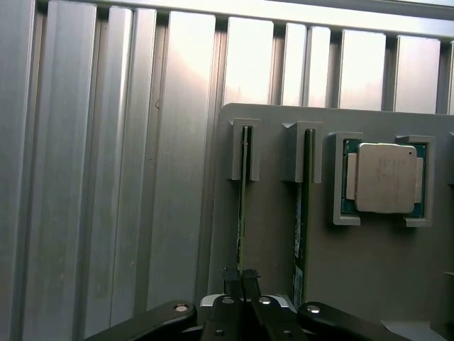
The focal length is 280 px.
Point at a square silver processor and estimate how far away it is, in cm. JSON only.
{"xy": [386, 166], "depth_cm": 17.2}
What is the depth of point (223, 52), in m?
0.190
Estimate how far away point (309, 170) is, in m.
0.158
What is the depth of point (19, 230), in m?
0.180
